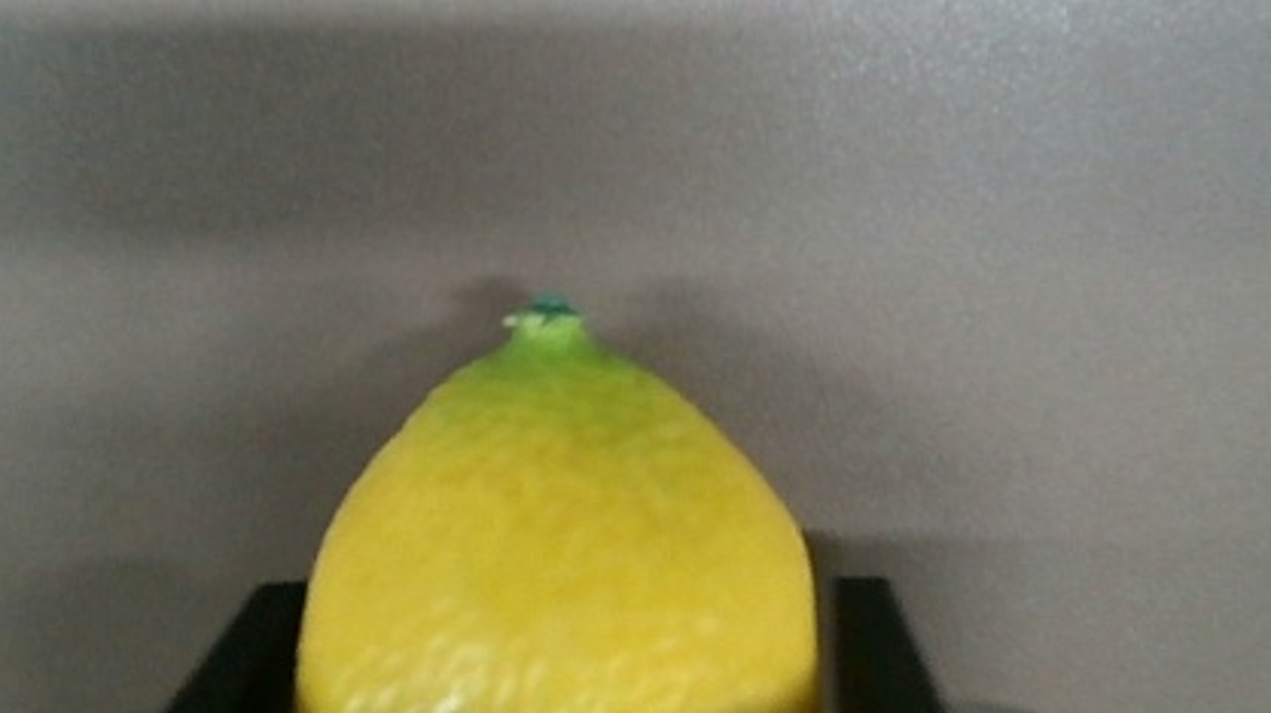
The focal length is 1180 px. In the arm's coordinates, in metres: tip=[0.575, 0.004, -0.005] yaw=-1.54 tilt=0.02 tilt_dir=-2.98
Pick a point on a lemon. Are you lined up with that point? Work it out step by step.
Lemon: pixel (556, 586)
Where the gripper would land: (576, 619)
Gap right in the picture ~ 0.001 m
Gap up in the picture ~ 0.029 m
Picture right, in the arm's axes = (cos(yaw), sin(yaw)) = (cos(-1.54), sin(-1.54)) = (0.031, -1.000)
Picture up, in the arm's axes = (-sin(yaw), cos(yaw)) = (1.000, 0.031)
Move = gap right * picture right + gap up * picture up = 0.001 * (0.031, -1.000) + 0.029 * (1.000, 0.031) = (0.029, 0.000) m
Goal = tip + move = (0.575, 0.004) + (0.029, 0.000) = (0.604, 0.004) m
Distance to move = sqrt(0.029**2 + 0.000**2) = 0.029 m
Lined up (within 0.02 m)? 0.029 >= 0.02, so no
